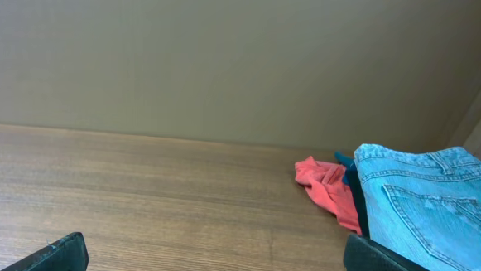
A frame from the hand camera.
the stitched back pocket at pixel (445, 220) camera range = 33.8 cm
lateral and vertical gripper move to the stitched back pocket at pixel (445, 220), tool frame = 28.4 cm right, 15.3 cm down
